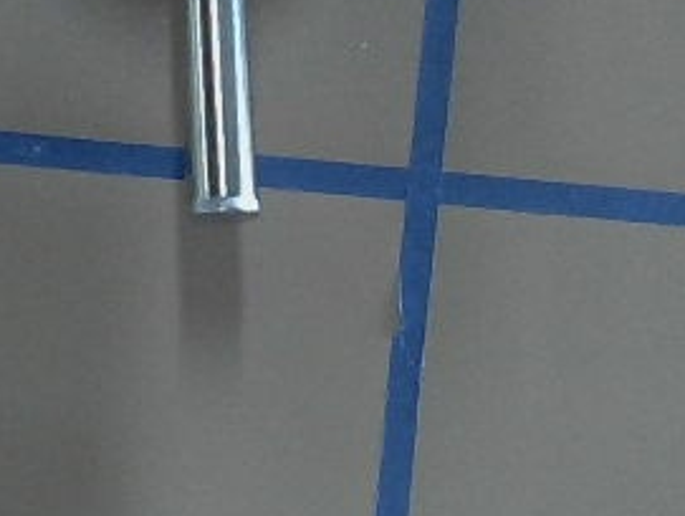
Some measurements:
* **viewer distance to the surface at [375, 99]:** 360mm.
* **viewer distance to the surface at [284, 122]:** 357mm.
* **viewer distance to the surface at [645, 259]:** 368mm.
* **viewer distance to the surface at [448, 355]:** 361mm.
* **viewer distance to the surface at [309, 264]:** 357mm.
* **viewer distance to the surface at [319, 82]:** 359mm.
